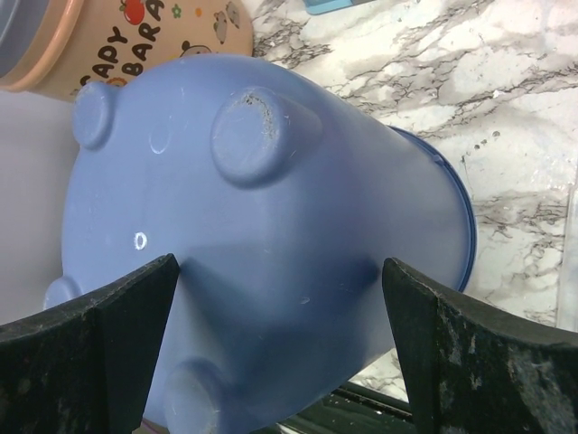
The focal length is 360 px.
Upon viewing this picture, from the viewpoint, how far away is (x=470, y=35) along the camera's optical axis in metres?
0.340

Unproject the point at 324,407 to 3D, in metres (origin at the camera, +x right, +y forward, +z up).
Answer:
(0.038, 0.406, -0.217)

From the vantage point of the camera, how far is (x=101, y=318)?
9.2 cm

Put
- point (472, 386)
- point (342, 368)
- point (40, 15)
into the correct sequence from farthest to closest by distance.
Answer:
point (40, 15), point (342, 368), point (472, 386)

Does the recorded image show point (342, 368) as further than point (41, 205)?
No

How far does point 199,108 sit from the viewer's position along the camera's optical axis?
0.489ft

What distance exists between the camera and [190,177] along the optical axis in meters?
0.150

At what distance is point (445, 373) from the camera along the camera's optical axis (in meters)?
0.086

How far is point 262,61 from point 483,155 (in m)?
0.260

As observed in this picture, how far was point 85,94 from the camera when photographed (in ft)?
0.615

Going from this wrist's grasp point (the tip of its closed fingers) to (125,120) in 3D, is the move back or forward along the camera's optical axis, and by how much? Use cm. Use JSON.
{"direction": "forward", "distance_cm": 2.8}

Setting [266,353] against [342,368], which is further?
[342,368]

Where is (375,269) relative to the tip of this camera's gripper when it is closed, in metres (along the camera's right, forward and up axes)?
(0.042, 0.003, -0.002)

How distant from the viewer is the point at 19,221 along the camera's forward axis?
0.675 metres

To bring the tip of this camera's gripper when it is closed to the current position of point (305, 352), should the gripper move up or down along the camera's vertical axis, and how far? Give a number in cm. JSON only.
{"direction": "down", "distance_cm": 3.3}

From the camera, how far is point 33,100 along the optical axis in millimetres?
676

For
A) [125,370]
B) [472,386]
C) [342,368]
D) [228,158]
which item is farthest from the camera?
[342,368]

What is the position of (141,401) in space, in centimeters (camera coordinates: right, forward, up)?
(-4.9, 11.5, -6.0)

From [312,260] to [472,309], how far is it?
0.192ft

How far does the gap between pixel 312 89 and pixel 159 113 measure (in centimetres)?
7.1

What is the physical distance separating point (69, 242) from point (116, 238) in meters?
0.048

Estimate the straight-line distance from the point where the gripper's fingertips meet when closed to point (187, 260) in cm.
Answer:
3.8

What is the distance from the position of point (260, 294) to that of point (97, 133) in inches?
4.94

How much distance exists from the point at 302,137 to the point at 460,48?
30.3 centimetres

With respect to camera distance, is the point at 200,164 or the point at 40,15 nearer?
the point at 200,164

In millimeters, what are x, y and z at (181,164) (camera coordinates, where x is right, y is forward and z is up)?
(-48, 154, 24)

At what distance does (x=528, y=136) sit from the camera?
31.2 cm
